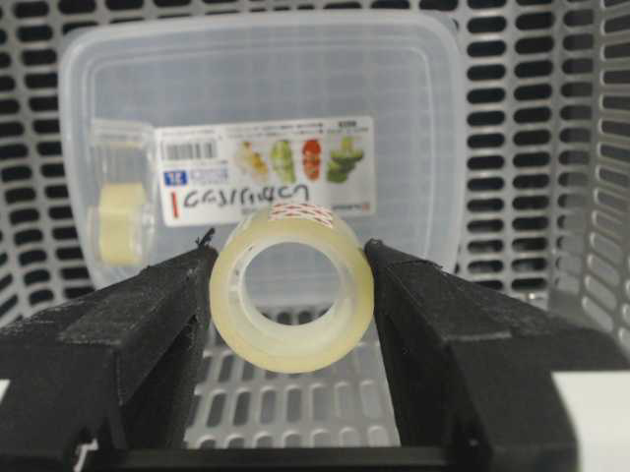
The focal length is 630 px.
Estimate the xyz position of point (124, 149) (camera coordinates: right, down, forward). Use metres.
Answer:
(-0.086, -0.039, 0.301)

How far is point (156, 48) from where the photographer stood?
1.047ft

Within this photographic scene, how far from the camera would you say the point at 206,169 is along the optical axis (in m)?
0.335

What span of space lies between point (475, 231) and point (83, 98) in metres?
0.263

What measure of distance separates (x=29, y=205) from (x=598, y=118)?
0.363 metres

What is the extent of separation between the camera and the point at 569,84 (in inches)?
15.64

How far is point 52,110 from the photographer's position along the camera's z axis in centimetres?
39.7

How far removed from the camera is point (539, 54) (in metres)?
0.390

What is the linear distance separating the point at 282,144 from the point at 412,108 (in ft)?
0.233

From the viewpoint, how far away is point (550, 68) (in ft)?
1.291

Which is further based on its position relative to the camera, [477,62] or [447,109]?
[477,62]

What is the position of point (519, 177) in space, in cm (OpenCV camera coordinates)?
(14.4, -3.6, 41.6)

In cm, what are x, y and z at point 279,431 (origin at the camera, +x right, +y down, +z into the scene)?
(-1.4, 11.5, 36.0)

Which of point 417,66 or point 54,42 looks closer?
point 417,66

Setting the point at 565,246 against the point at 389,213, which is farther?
the point at 565,246

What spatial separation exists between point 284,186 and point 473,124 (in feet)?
0.481

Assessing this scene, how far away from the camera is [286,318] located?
1.174 feet

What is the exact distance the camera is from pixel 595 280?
1.300 feet

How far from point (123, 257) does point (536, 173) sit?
26.6cm

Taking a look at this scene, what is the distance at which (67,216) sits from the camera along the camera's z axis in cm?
41.5

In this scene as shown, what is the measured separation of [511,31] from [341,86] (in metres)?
0.135
